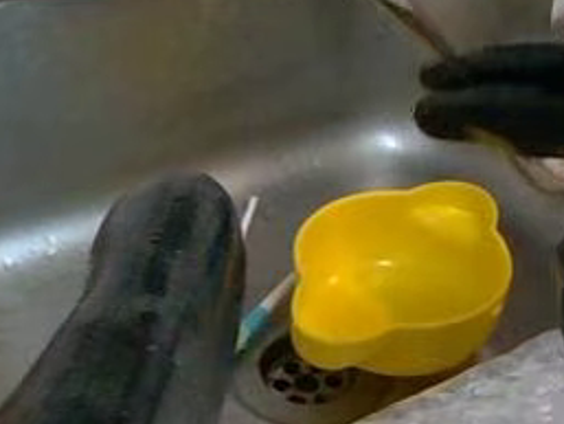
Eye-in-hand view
The span of the yellow bowl at pixel (396, 271) from edge to edge is 10.5 centimeters.
